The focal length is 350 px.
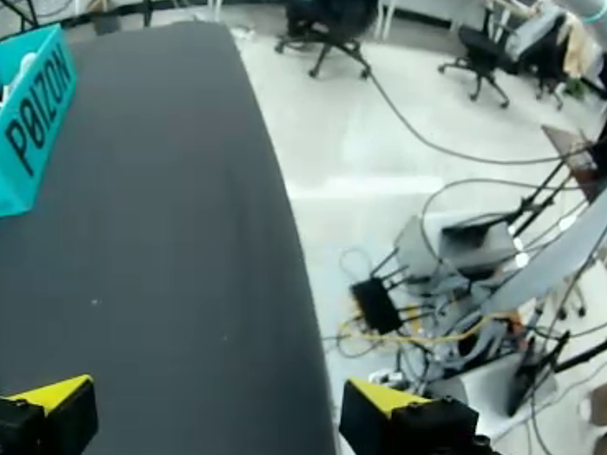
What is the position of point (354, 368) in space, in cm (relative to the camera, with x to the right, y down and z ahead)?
(17.3, 42.8, 100.9)

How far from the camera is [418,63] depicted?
8.574 feet

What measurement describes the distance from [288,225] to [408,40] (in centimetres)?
320.5

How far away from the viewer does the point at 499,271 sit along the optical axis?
1.149 metres

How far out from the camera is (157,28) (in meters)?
0.809

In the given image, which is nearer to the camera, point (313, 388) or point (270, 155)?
point (313, 388)

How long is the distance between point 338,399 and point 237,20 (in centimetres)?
283.1

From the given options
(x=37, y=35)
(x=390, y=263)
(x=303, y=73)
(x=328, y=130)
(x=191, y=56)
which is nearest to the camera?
(x=37, y=35)

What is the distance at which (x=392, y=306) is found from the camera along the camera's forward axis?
113.5 centimetres

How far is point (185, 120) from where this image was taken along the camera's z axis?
1.904ft

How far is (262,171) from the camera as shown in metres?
0.536

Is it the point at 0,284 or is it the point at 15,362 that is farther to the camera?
the point at 0,284

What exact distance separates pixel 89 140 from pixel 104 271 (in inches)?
11.06

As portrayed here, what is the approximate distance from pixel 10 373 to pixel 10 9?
3198mm

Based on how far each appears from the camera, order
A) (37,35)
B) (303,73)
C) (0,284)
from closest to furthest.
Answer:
(0,284) < (37,35) < (303,73)

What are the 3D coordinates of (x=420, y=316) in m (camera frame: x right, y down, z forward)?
(0.416, 0.294, 1.134)

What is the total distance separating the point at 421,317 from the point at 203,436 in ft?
3.194

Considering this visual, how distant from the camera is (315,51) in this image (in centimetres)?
235.1

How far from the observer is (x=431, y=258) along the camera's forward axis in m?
1.042

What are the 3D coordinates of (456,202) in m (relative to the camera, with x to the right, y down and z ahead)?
(0.815, -0.136, 1.710)

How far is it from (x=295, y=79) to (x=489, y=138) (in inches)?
55.33

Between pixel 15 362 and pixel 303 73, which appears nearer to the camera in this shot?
pixel 15 362

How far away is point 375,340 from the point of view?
107.0cm
